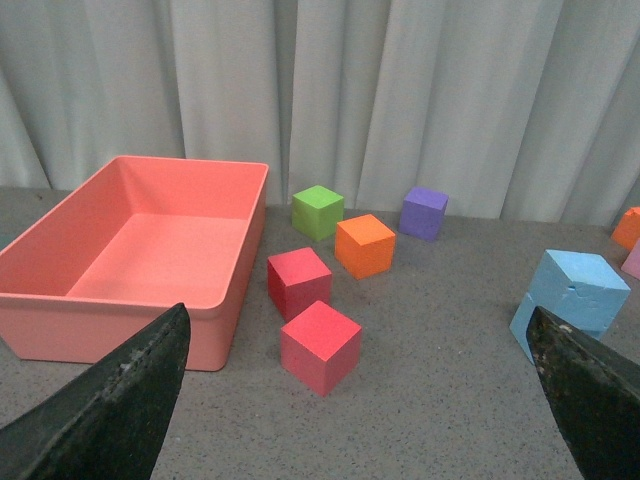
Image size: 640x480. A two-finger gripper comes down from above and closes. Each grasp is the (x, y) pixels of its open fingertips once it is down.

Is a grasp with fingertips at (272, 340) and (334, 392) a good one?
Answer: Yes

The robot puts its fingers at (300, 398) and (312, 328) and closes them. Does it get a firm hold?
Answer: No

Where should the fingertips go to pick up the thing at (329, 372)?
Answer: [[277, 342], [363, 356]]

